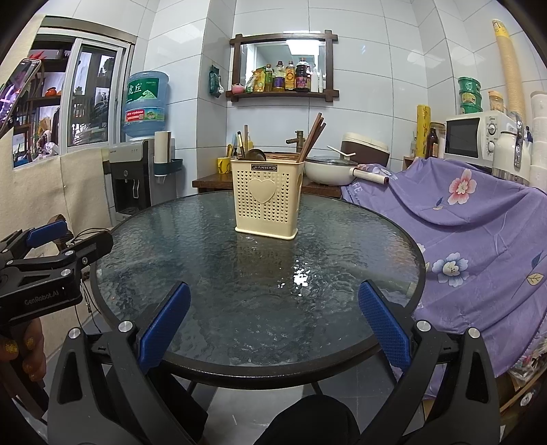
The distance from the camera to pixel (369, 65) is 41.5 inches.
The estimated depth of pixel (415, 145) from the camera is 42.1 inches.
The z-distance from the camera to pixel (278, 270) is 13.0 inches.
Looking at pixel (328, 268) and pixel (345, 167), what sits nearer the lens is pixel (328, 268).
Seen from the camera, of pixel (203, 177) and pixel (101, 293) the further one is pixel (203, 177).
